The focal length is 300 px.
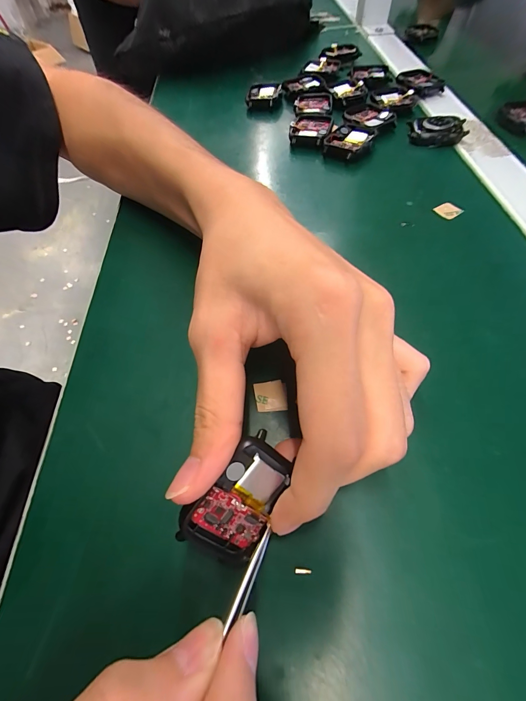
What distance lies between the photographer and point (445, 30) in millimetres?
1468

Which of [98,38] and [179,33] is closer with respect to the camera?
[179,33]

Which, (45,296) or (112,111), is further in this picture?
(45,296)

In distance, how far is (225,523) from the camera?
0.372ft

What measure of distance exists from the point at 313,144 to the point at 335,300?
25.8 cm

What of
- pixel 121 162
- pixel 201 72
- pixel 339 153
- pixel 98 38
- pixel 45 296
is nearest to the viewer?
pixel 121 162

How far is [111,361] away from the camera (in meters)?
0.174

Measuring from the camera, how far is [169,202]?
0.606ft

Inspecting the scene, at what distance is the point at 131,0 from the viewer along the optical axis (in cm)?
54.2

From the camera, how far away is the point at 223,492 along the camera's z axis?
11.2 cm

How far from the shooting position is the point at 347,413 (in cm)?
8.9

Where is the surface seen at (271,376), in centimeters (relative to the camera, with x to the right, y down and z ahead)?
(0.4, 1.4, 16.0)

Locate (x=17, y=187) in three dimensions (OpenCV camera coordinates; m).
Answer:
(-0.177, -0.117, 0.213)

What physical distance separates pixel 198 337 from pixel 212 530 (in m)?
0.074

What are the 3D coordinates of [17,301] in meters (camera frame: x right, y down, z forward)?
(-1.009, -0.203, 1.216)

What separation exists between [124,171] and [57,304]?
1.224 metres

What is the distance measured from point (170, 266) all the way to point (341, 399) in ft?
0.569

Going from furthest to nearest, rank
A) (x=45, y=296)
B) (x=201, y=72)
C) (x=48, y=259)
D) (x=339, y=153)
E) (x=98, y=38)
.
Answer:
(x=48, y=259) > (x=45, y=296) > (x=98, y=38) > (x=201, y=72) > (x=339, y=153)

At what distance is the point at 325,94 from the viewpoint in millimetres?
312

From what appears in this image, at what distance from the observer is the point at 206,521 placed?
0.110m

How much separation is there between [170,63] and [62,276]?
3.894ft

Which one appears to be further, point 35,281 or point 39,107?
point 35,281

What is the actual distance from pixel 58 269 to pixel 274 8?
1.354m
